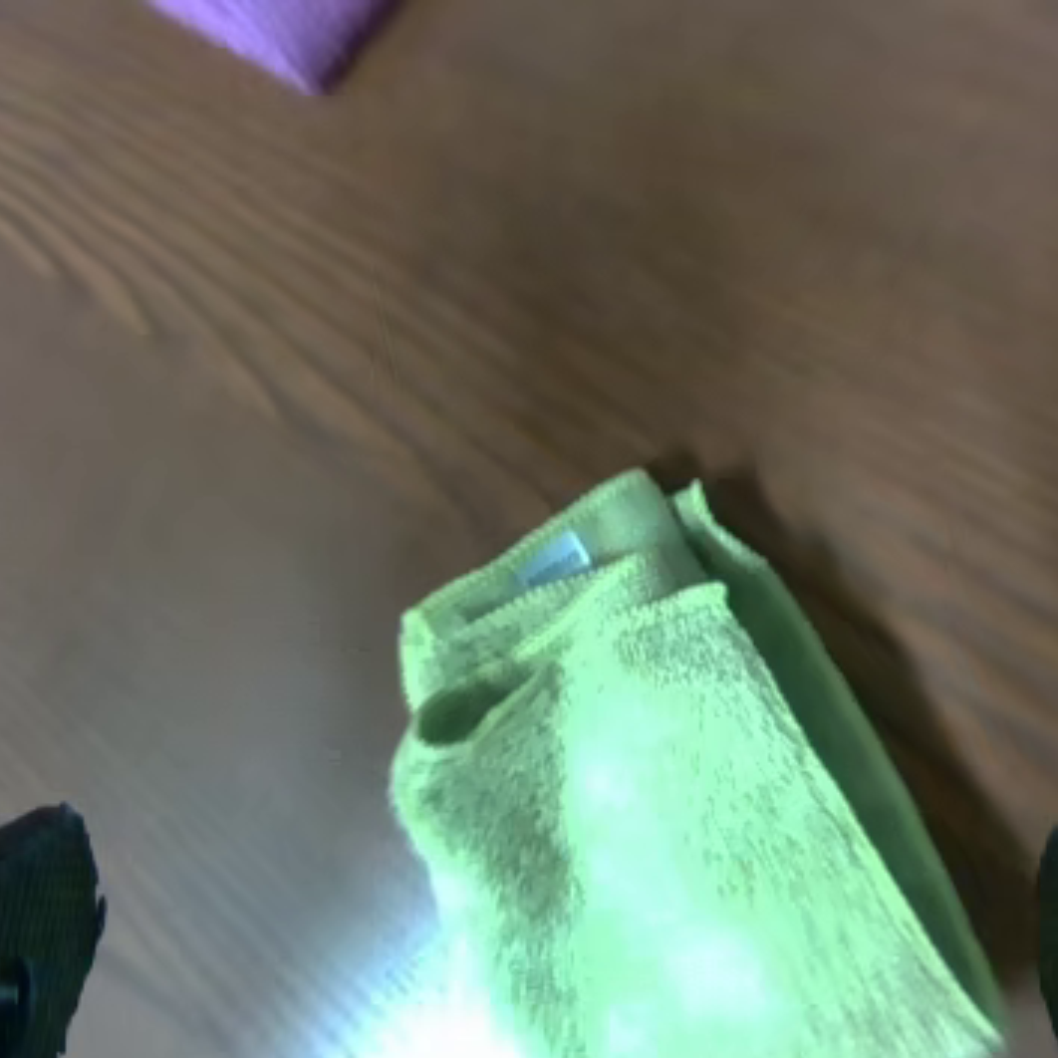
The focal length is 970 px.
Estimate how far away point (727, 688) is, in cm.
22.2
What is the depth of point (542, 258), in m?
0.318
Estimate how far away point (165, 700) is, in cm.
33.2
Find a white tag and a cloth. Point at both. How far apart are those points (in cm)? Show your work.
White tag: pixel (557, 557), depth: about 27.3 cm
Cloth: pixel (697, 901), depth: about 22.1 cm
Difference across the image: about 8.4 cm
Depth difference = 27.3 - 22.1 = 5.2 cm
Distance = sqrt(difference across the image^2 + depth difference^2) = sqrt(8.4^2 + 5.2^2) = 9.9 cm
